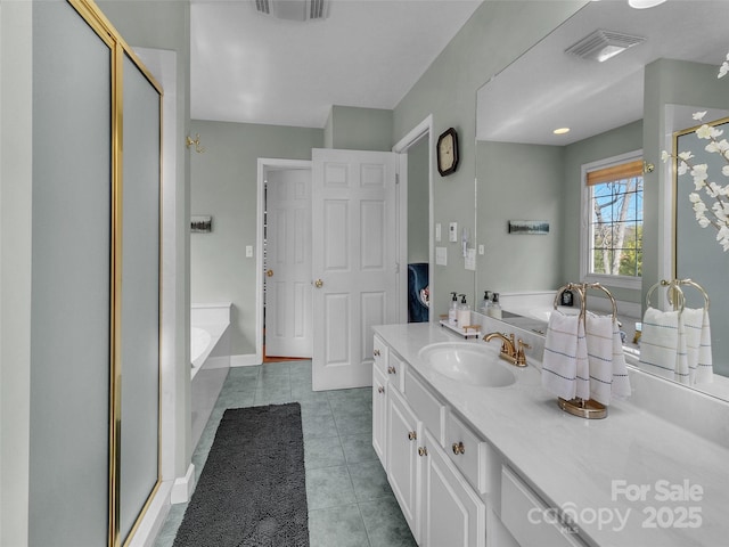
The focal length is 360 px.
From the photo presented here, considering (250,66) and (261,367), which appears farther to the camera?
(261,367)

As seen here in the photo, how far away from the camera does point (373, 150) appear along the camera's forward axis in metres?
3.32

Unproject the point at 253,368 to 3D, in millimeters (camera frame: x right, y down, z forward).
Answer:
(-1138, 975, 3732)

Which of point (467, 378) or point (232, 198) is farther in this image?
point (232, 198)

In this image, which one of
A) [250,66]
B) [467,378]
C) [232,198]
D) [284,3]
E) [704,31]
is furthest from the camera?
[232,198]

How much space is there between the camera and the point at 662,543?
0.56 metres

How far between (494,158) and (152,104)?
1.56 m

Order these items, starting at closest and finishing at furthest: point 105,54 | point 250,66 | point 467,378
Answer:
point 105,54, point 467,378, point 250,66

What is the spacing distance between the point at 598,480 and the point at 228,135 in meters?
3.94

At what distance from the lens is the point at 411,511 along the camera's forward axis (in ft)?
4.62

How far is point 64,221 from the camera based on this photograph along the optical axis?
946 mm

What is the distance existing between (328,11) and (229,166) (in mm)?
2150

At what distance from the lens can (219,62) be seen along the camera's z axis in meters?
2.48

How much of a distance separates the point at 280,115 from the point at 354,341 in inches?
88.8

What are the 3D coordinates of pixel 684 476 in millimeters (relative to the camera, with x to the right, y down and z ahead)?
(629, 400, 716)

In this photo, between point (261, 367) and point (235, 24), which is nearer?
point (235, 24)

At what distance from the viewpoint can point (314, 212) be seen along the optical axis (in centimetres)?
308

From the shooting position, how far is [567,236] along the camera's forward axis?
1399 mm

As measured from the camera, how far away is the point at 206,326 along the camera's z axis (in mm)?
3488

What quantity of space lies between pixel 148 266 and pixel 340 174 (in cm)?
189

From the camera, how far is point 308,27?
2092 mm

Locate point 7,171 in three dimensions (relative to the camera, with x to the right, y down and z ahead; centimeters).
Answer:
(-59, -17, 60)

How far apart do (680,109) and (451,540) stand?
1353mm
